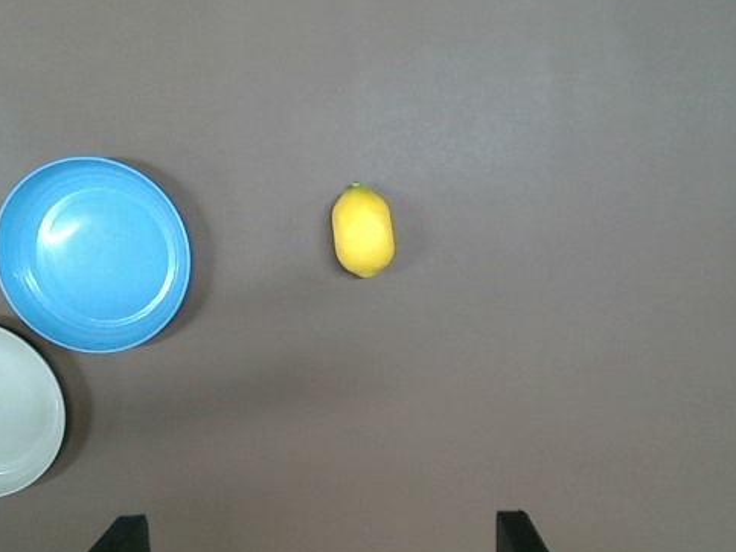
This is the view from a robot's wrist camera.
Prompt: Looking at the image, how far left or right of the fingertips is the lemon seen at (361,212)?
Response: 13 millimetres to the right.

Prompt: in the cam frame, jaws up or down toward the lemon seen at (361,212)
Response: Up.

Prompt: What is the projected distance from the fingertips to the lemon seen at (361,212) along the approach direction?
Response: About 408 millimetres.

